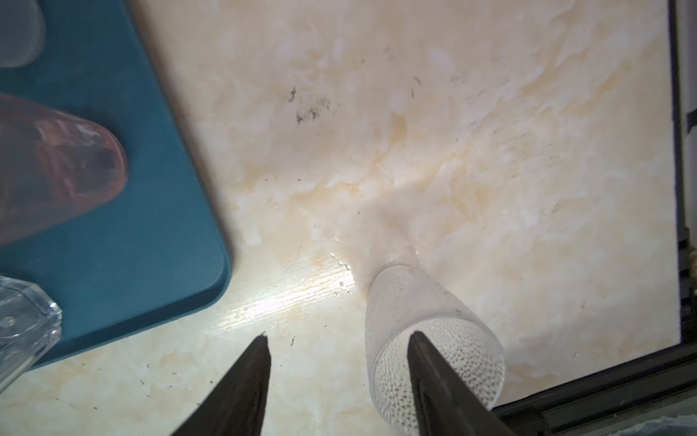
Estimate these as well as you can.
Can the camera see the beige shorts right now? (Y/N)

N

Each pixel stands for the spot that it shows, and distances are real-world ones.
The spot at x=464, y=53 from the spot at x=498, y=69, distance? Answer in a sentence.

The distance is about 2.7 centimeters.

What's the distance from my viewpoint to the tray? Tell me briefly.

18.0 centimeters or so.

